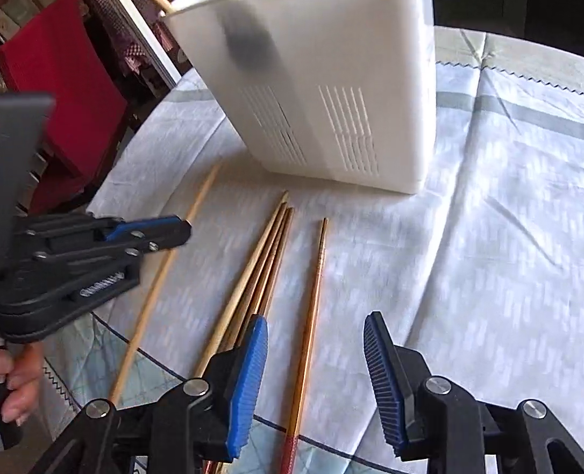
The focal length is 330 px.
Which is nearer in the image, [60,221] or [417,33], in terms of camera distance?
[417,33]

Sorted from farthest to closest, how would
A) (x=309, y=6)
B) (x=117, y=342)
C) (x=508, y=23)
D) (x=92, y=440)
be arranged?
1. (x=508, y=23)
2. (x=117, y=342)
3. (x=309, y=6)
4. (x=92, y=440)

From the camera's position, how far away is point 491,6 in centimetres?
117.4

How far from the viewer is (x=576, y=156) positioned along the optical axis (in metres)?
0.187

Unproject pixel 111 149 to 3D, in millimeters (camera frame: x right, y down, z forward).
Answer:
(-674, -325, 1070)

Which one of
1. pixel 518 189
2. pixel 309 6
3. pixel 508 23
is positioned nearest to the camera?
pixel 309 6

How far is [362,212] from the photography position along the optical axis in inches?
8.98

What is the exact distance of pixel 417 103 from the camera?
0.148 m

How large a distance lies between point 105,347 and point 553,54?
1.809 feet

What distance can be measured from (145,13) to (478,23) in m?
1.604

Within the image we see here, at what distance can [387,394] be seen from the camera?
0.082 m

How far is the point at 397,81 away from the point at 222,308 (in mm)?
183

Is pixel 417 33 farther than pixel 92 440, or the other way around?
pixel 417 33

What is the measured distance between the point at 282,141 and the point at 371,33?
114 millimetres

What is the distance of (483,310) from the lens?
0.557ft

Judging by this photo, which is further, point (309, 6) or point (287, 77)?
point (287, 77)

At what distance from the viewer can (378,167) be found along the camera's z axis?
8.18 inches

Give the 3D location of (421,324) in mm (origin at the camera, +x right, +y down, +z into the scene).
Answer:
(76, 51, 180)

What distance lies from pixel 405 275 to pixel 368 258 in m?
0.027

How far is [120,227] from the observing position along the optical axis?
7.65 inches

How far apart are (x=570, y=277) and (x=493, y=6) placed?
181.5 centimetres

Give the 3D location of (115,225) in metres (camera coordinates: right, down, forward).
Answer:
(-0.118, -0.008, 0.200)

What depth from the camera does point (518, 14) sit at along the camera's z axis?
1.014 meters
